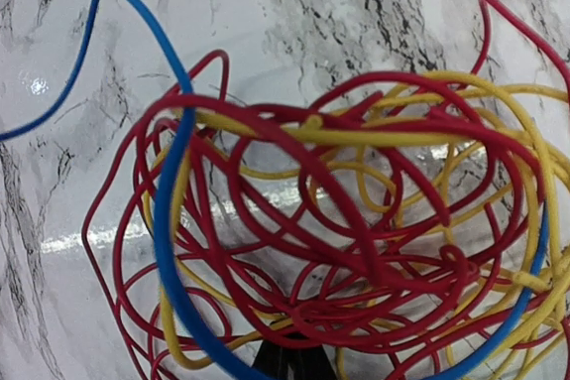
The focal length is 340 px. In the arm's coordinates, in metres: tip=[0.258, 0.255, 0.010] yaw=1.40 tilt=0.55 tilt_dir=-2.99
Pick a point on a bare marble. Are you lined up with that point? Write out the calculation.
Bare marble: at (310, 6)
Where the gripper would land: (293, 333)
Gap right in the picture ≈ 0.007 m
Gap up in the picture ≈ 0.100 m
Picture right, in the arm's axes = (cos(yaw), sin(yaw)) = (cos(1.40), sin(1.40)) = (0.170, 0.985)
Picture up, in the arm's axes = (-sin(yaw), cos(yaw)) = (-0.985, 0.170)
Move = gap right × picture right + gap up × picture up = 0.007 × (0.170, 0.985) + 0.100 × (-0.985, 0.170) = (-0.097, 0.024) m
New position = tip + move = (0.258, 0.255) + (-0.097, 0.024) = (0.161, 0.279) m
Length of the move = √((-0.097)² + 0.024²) = 0.100 m
Lined up (within 0.02 m)? 0.100 ≥ 0.02, so no
